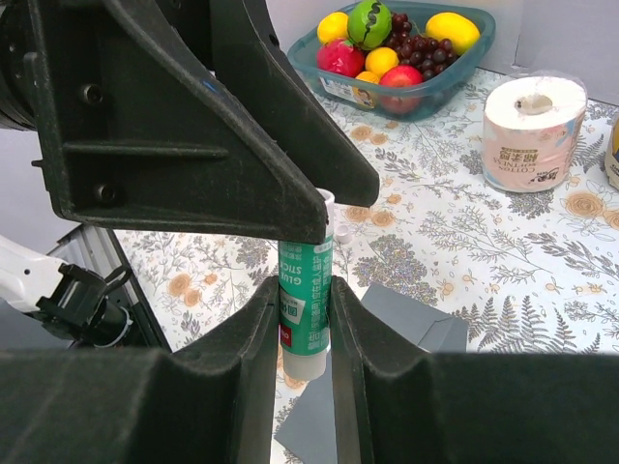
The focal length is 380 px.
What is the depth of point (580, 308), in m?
0.40
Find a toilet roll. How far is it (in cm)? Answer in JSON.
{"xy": [534, 113], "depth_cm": 43.6}
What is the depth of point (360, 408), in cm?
6.4
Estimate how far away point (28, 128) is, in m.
0.17
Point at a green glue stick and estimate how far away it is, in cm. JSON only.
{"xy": [306, 273], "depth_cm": 12.7}
